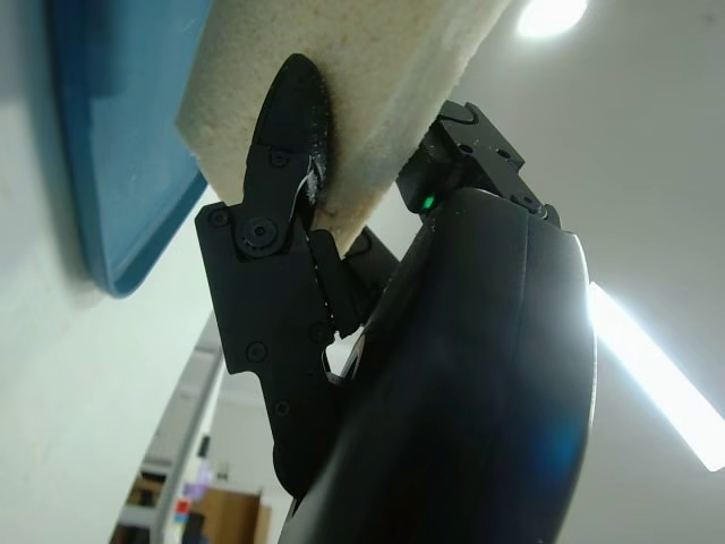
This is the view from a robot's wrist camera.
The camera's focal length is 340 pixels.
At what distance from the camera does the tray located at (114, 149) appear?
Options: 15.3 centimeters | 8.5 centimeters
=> 15.3 centimeters
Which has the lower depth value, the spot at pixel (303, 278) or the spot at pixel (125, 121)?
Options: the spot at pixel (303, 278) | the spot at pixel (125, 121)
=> the spot at pixel (303, 278)
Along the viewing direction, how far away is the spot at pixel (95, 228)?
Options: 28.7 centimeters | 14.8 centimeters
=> 14.8 centimeters
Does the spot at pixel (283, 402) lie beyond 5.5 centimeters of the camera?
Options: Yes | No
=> Yes
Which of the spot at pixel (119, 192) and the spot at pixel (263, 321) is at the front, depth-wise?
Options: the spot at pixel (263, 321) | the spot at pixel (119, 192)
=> the spot at pixel (263, 321)
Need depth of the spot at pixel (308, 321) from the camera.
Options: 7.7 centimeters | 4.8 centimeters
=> 7.7 centimeters
